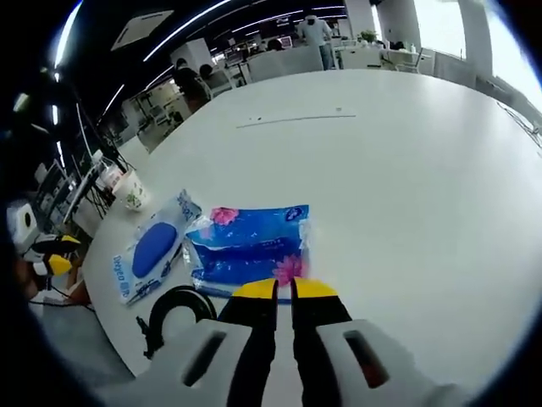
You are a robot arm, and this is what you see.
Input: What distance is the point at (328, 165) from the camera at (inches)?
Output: 9.6 in
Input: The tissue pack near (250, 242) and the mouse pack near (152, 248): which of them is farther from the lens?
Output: the mouse pack
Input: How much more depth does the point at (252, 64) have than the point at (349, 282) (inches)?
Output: 29.5 in
